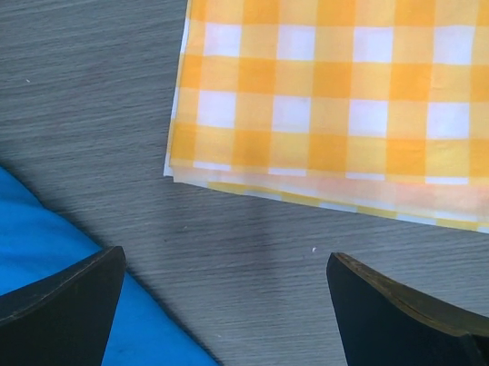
1. Someone directly behind the camera, looking where it looks, wants to face the orange-and-white checked cloth at <371, 106>. Should they turn right or left?
Right
2. After a pan to centre the orange-and-white checked cloth at <371, 106> that stops halfway, on which side of centre does the orange-and-white checked cloth at <371, 106> remain, right or left?
Right
